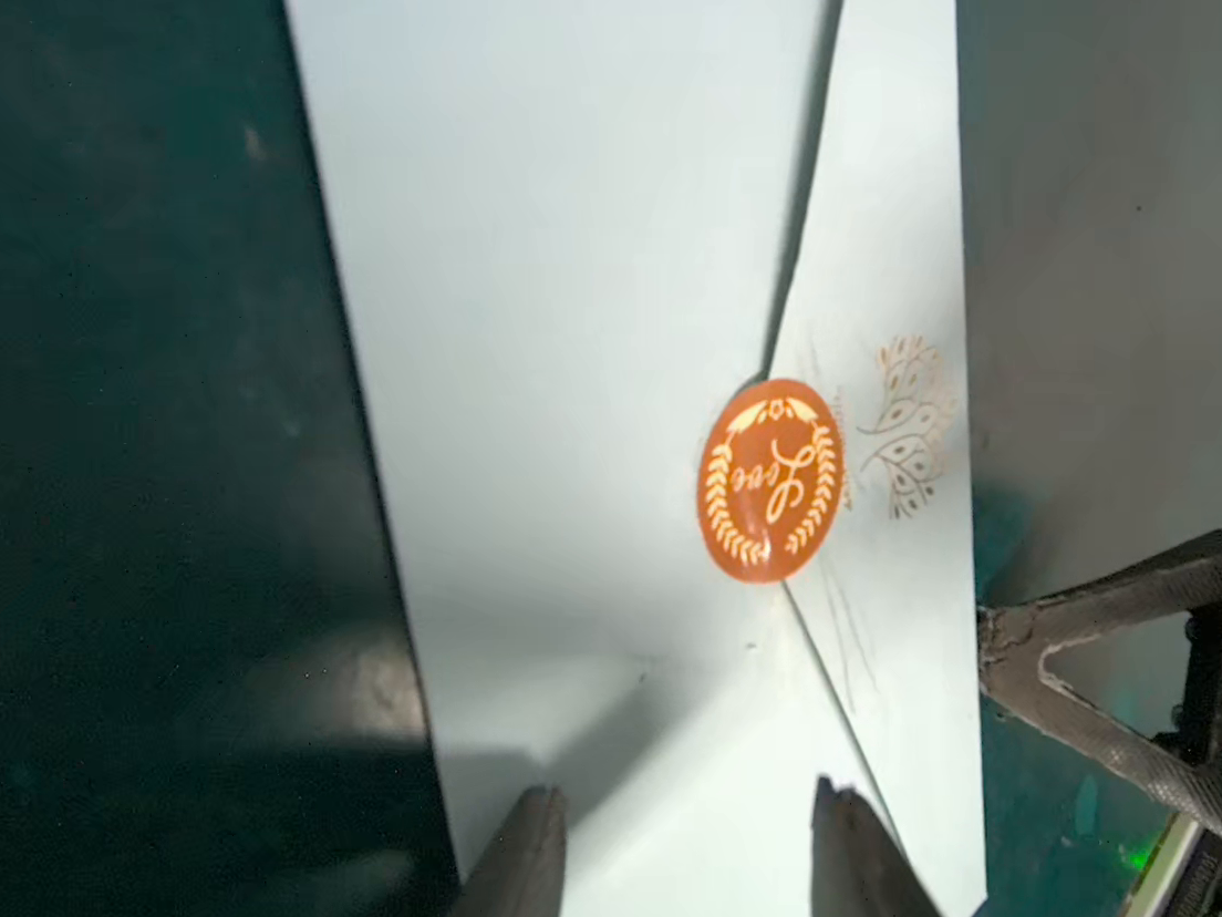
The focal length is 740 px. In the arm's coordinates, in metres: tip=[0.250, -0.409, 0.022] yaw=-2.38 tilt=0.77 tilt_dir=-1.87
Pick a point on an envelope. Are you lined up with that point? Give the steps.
Envelope: at (634, 102)
Going straight down, the gripper lands at: (641, 787)
Gap right in the image ≈ -0.001 m
Gap up in the image ≈ 0.086 m
Image right, in the arm's axes = (cos(yaw), sin(yaw)) = (cos(-2.38), sin(-2.38)) = (-0.724, -0.690)
Image up, in the arm's axes = (-sin(yaw), cos(yaw)) = (0.690, -0.724)
Move = gap right × image right + gap up × image up = -0.001 × (-0.724, -0.690) + 0.086 × (0.690, -0.724) = (0.060, -0.062) m
Target = tip + move = (0.250, -0.409) + (0.060, -0.062) = (0.310, -0.471) m
Distance to move = √(0.060² + (-0.062)²) = 0.086 m
Lined up (within 0.02 m)? 0.086 ≥ 0.02, so no
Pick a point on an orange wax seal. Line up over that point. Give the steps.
Orange wax seal: at (775, 447)
Going straight down, the gripper lands at: (641, 787)
Gap right in the image ≈ 0.025 m
Gap up in the image ≈ 0.042 m
Image right, in the arm's axes = (cos(yaw), sin(yaw)) = (cos(-2.38), sin(-2.38)) = (-0.724, -0.690)
Image up, in the arm's axes = (-sin(yaw), cos(yaw)) = (0.690, -0.724)
Move = gap right × image right + gap up × image up = 0.025 × (-0.724, -0.690) + 0.042 × (0.690, -0.724) = (0.011, -0.048) m
Target = tip + move = (0.250, -0.409) + (0.011, -0.048) = (0.261, -0.457) m
Distance to move = √(0.011² + (-0.048)²) = 0.049 m
Already lined up (within 0.02 m)? 0.049 ≥ 0.02, so no
